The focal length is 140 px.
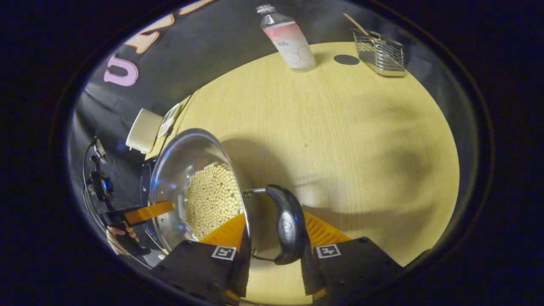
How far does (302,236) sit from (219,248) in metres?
0.060

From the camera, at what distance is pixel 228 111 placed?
27.1cm

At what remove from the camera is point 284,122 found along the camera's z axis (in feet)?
0.653

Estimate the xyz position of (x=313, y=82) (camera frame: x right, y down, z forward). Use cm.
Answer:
(7.1, -14.8, 20.1)

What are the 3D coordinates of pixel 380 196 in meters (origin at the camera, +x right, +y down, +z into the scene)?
(0.122, 0.052, 0.112)

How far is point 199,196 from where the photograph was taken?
0.219 meters

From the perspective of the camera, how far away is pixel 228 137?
242 millimetres

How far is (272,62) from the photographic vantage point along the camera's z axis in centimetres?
27.7

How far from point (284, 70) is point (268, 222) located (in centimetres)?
32.3

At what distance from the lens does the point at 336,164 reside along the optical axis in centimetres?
14.9

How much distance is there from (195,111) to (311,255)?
1.496 ft

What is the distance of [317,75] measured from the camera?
0.666 feet

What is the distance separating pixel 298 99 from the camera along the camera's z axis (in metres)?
0.202

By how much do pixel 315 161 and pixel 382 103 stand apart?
0.148m

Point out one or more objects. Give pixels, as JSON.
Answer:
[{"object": "wire rack", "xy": [380, 53]}, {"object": "bottle", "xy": [289, 40]}]

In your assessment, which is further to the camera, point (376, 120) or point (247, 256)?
point (376, 120)

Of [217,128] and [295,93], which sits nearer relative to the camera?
[295,93]

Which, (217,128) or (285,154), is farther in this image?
(217,128)
